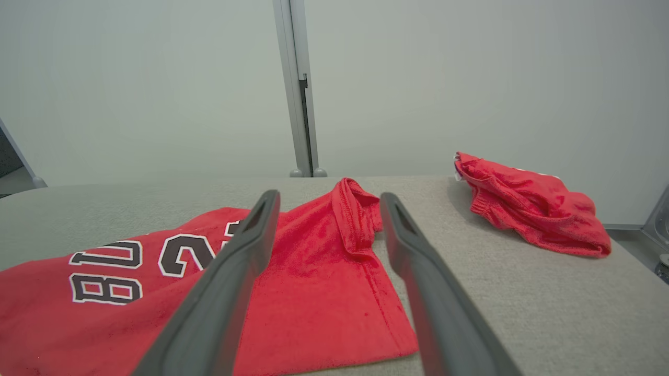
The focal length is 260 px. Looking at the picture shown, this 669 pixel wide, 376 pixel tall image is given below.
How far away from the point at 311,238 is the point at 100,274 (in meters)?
0.191

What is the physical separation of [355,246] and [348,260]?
16 millimetres

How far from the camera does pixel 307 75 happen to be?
0.642 meters

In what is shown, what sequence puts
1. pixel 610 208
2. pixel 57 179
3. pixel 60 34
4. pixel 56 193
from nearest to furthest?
1. pixel 56 193
2. pixel 60 34
3. pixel 610 208
4. pixel 57 179

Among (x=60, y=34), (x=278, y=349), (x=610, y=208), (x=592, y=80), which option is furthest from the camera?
(x=610, y=208)

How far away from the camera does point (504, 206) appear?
286mm

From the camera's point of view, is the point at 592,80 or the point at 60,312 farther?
the point at 592,80

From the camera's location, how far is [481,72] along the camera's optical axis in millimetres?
595

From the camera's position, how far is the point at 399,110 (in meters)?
0.657

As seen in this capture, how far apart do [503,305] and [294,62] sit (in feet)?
2.077

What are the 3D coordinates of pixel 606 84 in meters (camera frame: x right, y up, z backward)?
(0.645, 0.238, -0.570)

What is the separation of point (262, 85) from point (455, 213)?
22.07 inches

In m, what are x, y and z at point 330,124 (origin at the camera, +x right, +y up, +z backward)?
(-0.008, 0.165, -0.694)

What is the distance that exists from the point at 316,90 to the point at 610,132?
759mm

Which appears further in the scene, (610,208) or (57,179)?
(57,179)

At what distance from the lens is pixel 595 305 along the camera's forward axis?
0.680 ft

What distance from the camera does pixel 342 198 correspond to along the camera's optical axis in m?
0.274

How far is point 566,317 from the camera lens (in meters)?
0.200

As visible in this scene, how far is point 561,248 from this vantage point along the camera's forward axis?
0.863 ft

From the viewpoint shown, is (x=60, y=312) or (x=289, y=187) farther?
(x=289, y=187)

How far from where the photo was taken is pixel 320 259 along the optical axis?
0.252 metres

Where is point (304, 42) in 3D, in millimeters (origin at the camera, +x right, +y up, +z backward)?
(-68, 341, -606)

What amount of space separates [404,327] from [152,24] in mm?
829
